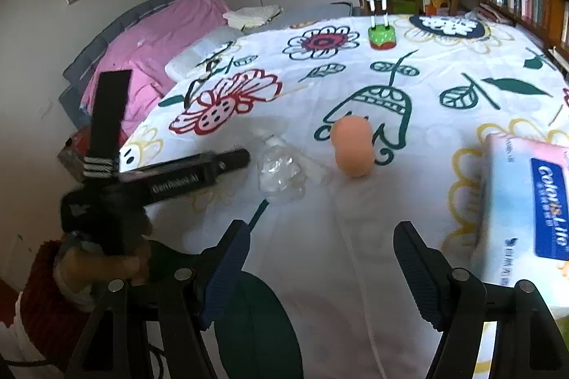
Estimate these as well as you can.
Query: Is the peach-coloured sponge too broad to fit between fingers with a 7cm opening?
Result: No.
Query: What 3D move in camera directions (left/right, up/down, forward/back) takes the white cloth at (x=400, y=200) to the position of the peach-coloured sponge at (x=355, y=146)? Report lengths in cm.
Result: left 3.6, up 4.3, forward 1.3
